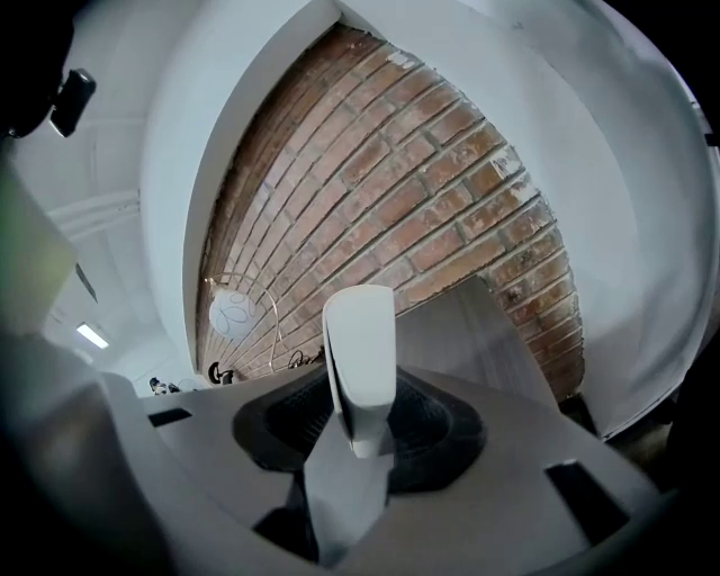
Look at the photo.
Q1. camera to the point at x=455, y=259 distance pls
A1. 324 mm

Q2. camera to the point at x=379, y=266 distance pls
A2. 390 mm

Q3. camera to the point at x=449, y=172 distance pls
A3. 266 mm

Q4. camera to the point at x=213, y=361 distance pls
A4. 1524 mm

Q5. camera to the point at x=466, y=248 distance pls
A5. 307 mm

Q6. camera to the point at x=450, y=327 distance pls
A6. 244 mm

